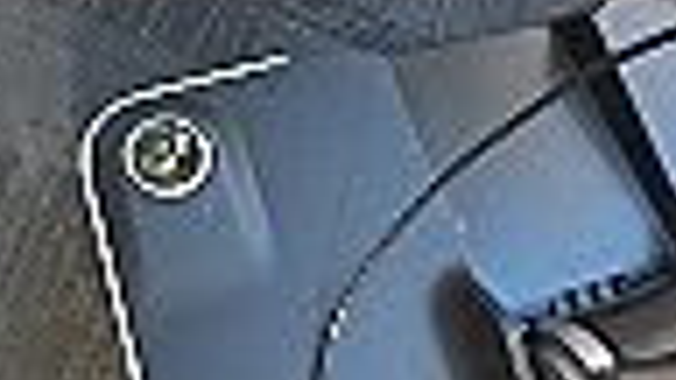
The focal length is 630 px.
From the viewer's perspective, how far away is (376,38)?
2.621 feet

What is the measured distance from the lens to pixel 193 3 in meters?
0.763

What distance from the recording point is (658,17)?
50.8 cm

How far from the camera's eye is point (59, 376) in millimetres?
672

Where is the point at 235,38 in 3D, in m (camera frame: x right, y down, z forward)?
(-0.114, -0.173, 0.763)

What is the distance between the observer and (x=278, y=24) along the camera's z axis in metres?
0.776

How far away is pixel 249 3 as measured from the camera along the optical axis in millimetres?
775

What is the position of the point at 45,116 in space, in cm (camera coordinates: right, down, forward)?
(-30.4, -7.6, 71.4)

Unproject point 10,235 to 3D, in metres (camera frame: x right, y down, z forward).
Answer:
(-0.332, 0.049, 0.690)

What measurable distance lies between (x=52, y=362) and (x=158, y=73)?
325mm

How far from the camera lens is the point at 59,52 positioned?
728 mm

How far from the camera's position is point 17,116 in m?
0.708

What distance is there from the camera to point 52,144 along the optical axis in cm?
71.0
